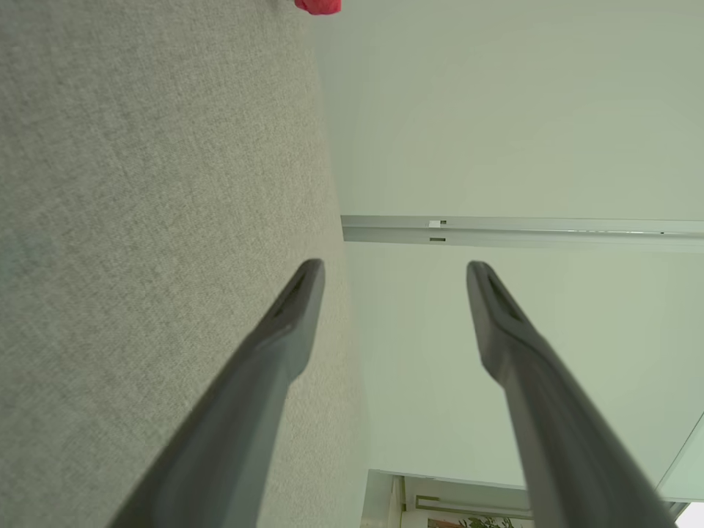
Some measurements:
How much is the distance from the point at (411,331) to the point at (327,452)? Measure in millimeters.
Around 530 millimeters.
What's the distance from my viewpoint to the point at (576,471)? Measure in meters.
Around 0.055 meters.
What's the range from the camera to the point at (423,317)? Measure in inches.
Around 34.6 inches.
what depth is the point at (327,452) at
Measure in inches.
Around 16.3 inches.
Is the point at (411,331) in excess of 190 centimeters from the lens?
No.
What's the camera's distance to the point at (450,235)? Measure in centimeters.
Around 74.5 centimeters.
